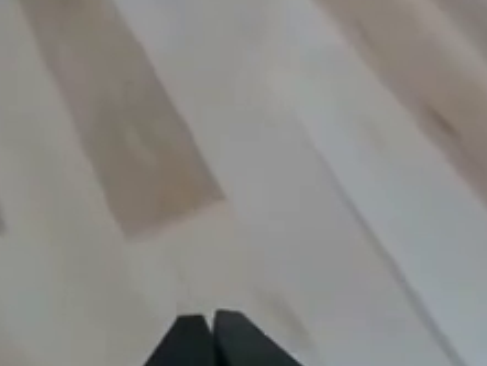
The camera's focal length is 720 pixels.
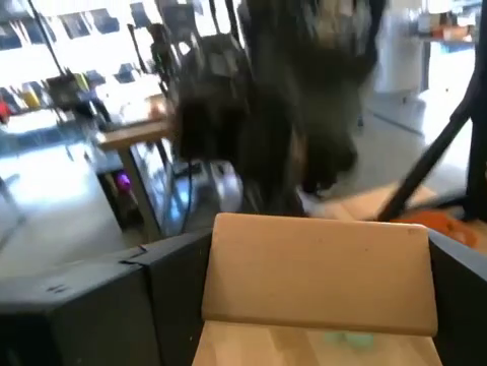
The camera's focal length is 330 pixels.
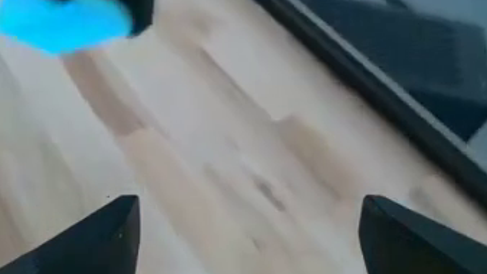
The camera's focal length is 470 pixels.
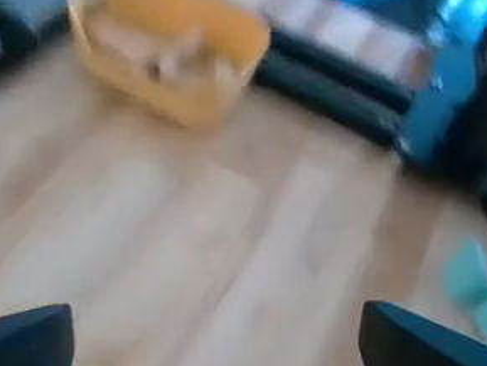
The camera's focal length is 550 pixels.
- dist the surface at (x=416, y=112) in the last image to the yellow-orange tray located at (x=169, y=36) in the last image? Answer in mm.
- ~226 mm
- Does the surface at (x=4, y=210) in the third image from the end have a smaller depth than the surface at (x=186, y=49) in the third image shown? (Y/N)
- N
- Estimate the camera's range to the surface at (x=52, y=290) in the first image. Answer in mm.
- ~278 mm
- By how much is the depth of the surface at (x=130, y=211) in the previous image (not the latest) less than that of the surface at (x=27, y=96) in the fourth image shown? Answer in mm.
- 337 mm
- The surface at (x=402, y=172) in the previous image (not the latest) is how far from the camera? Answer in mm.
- ~421 mm
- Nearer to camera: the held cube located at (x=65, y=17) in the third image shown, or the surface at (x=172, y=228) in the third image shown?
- the held cube located at (x=65, y=17) in the third image shown
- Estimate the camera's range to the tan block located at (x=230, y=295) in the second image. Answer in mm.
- ~90 mm
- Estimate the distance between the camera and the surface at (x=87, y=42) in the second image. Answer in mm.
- ~3533 mm
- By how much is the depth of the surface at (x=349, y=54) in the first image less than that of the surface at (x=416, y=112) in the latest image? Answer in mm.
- 156 mm
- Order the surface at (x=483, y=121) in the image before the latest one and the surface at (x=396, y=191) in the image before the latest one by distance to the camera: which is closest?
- the surface at (x=396, y=191) in the image before the latest one
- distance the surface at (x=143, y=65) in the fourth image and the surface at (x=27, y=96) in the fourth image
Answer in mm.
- ~99 mm
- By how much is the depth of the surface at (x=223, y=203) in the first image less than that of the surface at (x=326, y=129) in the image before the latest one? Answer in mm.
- 139 mm
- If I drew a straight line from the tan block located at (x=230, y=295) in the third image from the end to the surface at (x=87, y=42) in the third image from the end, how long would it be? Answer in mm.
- ~4061 mm
